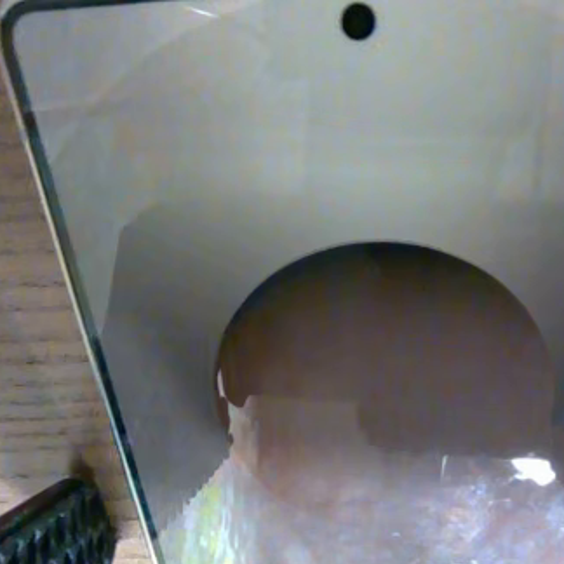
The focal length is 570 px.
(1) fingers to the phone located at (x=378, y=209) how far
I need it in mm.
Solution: 54 mm
